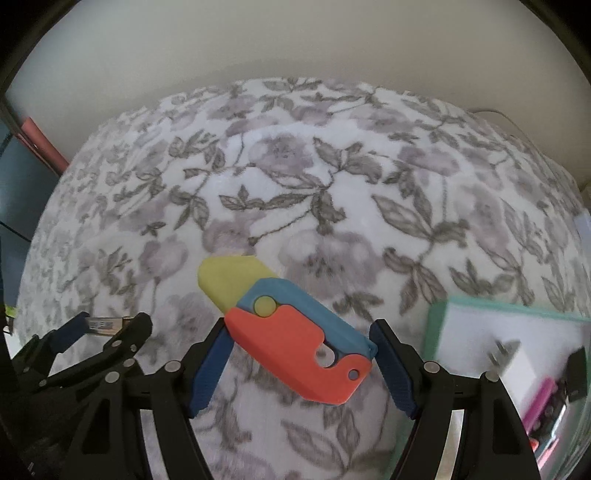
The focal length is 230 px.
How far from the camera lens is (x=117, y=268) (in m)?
0.196

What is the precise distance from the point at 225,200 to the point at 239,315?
13.7 centimetres

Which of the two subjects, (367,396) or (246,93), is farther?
(246,93)

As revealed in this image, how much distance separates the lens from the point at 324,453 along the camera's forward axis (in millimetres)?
122

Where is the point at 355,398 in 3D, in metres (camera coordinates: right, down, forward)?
(0.040, 0.098, 0.136)

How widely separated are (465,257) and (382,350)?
131 millimetres

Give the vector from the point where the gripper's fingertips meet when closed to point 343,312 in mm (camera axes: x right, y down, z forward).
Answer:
(30, 1, 29)

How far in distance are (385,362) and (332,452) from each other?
104mm

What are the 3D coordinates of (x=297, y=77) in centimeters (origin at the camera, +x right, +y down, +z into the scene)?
(-0.3, -28.8, 27.4)

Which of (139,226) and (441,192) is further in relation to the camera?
(139,226)

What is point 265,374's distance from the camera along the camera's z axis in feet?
0.489

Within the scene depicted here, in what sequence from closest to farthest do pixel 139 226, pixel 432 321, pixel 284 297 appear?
1. pixel 284 297
2. pixel 432 321
3. pixel 139 226

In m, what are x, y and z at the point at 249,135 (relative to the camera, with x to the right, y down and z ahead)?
(-0.058, -0.144, 0.229)

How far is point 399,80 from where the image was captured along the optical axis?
0.248 m

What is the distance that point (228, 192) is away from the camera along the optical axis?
0.204 metres

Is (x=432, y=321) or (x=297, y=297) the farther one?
(x=432, y=321)

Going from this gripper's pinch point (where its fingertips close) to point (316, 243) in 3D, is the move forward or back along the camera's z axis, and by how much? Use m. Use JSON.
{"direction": "forward", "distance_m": 0.049}

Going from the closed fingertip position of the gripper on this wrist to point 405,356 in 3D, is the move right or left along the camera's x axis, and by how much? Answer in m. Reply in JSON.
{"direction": "right", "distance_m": 0.041}

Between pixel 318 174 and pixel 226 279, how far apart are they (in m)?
0.135

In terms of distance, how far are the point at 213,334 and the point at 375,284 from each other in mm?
118

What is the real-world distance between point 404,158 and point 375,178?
4.7cm

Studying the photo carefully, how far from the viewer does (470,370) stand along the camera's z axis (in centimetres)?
12.4

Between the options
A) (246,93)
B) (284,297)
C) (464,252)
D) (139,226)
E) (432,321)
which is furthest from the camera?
(246,93)

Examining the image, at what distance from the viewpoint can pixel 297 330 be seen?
0.098 metres

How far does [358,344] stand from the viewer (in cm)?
9.5

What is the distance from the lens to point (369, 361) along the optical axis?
0.092m

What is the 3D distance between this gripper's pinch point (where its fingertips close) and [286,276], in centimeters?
5.0
